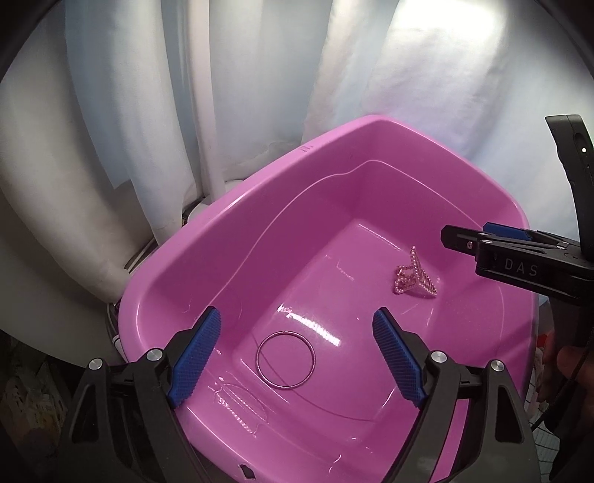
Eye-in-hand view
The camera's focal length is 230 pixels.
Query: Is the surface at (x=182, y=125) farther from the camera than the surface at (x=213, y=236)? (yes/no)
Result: Yes.
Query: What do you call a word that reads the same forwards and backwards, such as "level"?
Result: A palindrome
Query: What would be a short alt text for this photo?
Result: Grippers over a pink tub with jewelry
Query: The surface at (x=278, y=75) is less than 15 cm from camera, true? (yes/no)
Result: No.
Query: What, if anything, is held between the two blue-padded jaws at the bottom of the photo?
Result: Nothing
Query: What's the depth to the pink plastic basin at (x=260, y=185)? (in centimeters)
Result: 14.7 cm.
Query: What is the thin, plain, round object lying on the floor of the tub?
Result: A metal ring or bangle
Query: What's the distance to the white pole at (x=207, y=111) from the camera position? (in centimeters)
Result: 22.6 cm.
